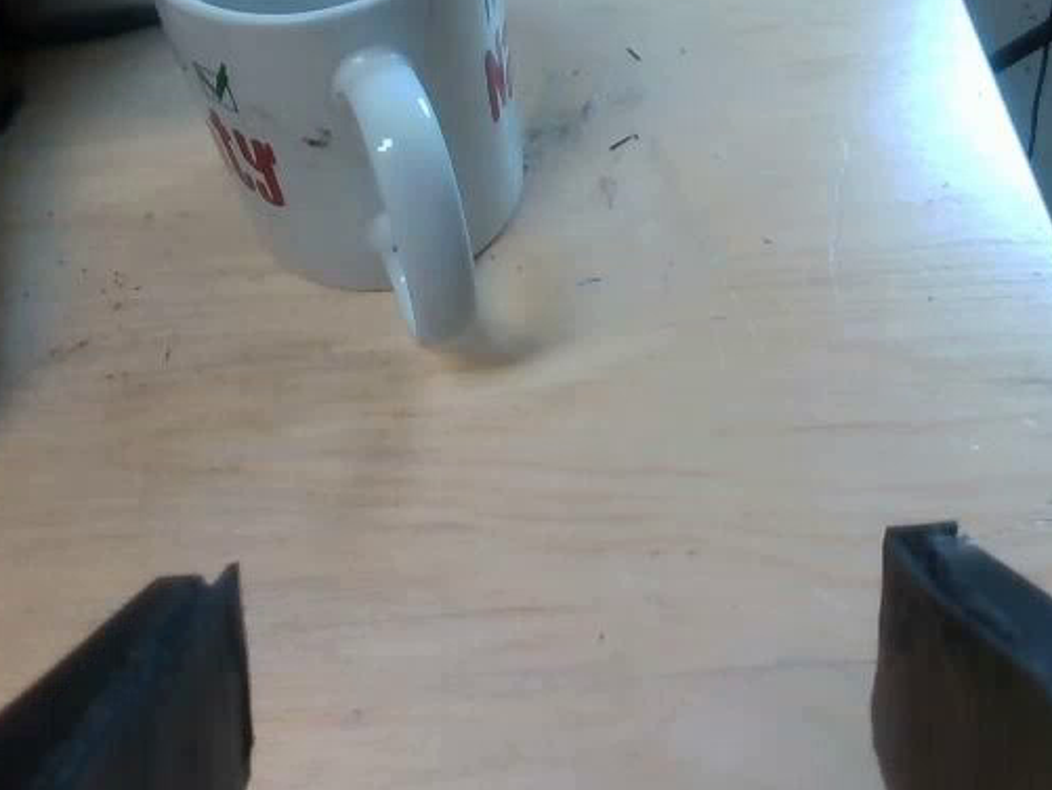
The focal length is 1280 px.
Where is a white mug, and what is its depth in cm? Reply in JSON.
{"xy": [330, 64], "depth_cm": 28.6}
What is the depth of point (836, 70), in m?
0.39
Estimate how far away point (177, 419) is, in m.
0.34
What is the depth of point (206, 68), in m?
0.30
